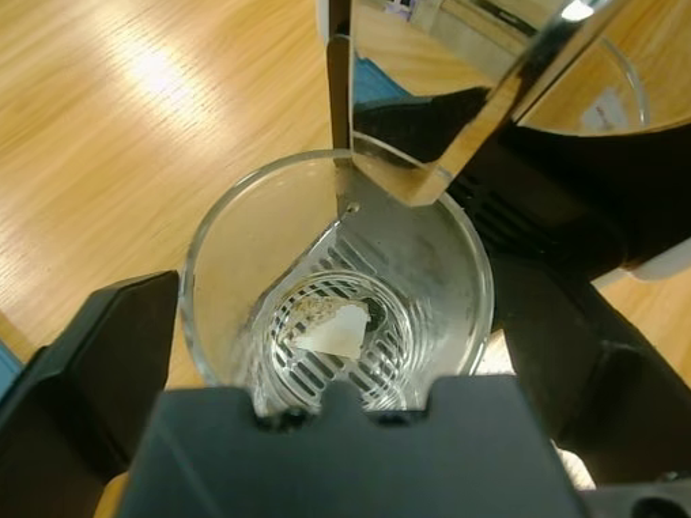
### Which is more close to camera, the slotted metal grate seen at column 332, row 335 or pixel column 403, row 464?
a: pixel column 403, row 464
b: the slotted metal grate seen at column 332, row 335
a: pixel column 403, row 464

### Which is more close to camera, pixel column 546, row 446 or pixel column 588, row 396?
a: pixel column 588, row 396
b: pixel column 546, row 446
b: pixel column 546, row 446

### Which is more close to camera, pixel column 313, row 182 or pixel column 333, row 320?
a: pixel column 313, row 182
b: pixel column 333, row 320
a: pixel column 313, row 182

### Which is more close to camera, pixel column 524, row 241 or pixel column 238, row 499?
a: pixel column 238, row 499
b: pixel column 524, row 241
a: pixel column 238, row 499

### From pixel column 313, row 182, how far is pixel column 588, row 396?
a: 0.16 metres
b: 0.08 metres
b: 0.08 metres

